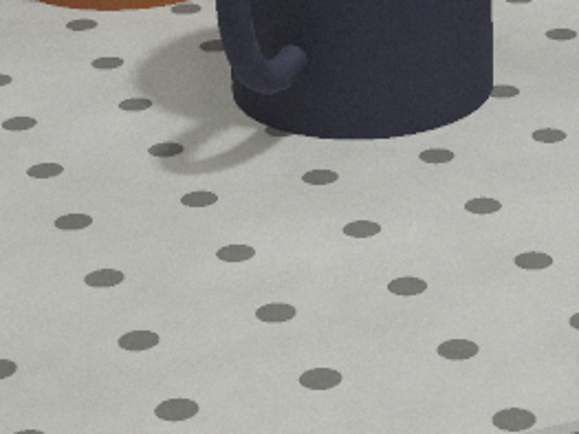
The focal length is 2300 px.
**Question:** What is the distance between the surface at <489, 23> and the surface at <252, 53>, measured point to point? Write numbers in words.
**Answer:** Nine centimetres

**Question:** Give me the depth of the surface at <252, 53>. Write numbers in words.
**Answer:** Sixty-eight centimetres

**Question:** What depth would a depth sensor at the camera report for the surface at <175, 84>? Write numbers in words.
**Answer:** Seventy-six centimetres

